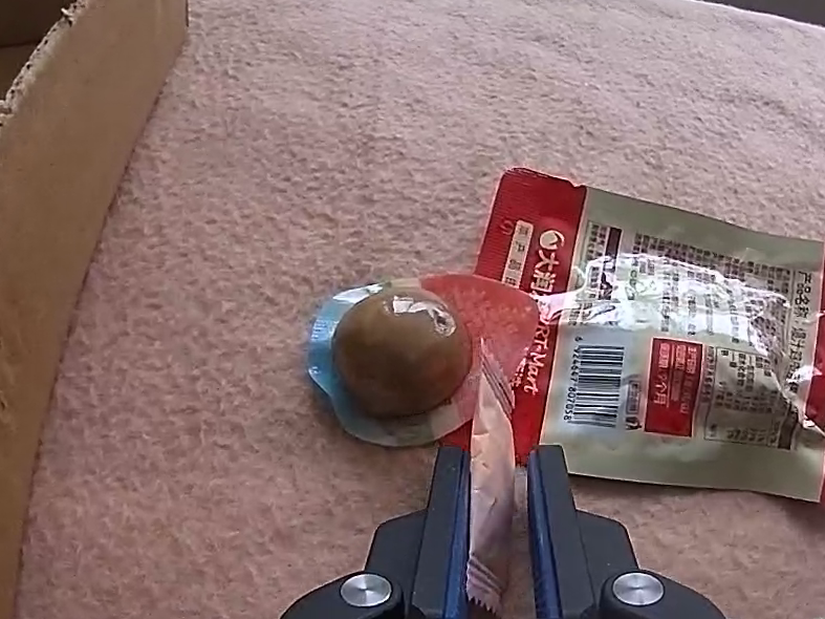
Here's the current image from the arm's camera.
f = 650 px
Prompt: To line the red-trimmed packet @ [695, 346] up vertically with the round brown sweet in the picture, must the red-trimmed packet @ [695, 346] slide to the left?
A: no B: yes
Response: B

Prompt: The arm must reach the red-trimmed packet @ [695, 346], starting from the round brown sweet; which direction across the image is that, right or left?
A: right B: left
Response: A

